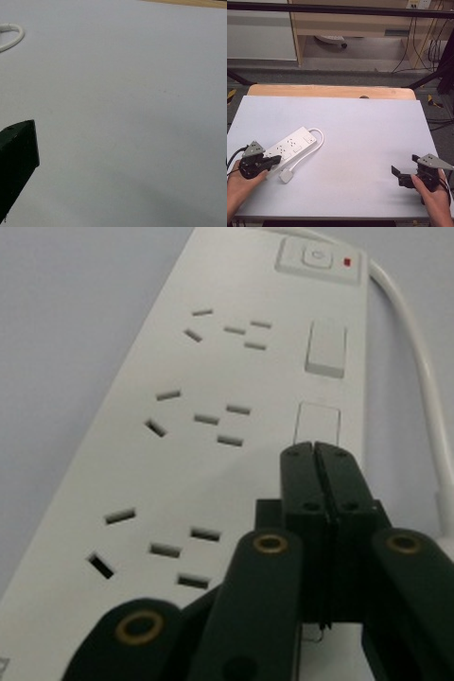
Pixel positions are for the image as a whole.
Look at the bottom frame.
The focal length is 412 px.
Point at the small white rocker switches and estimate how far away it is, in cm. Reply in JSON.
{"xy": [324, 347], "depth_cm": 15.5}
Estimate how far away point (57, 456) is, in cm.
14.6
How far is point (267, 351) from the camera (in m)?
0.151
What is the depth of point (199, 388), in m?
0.138
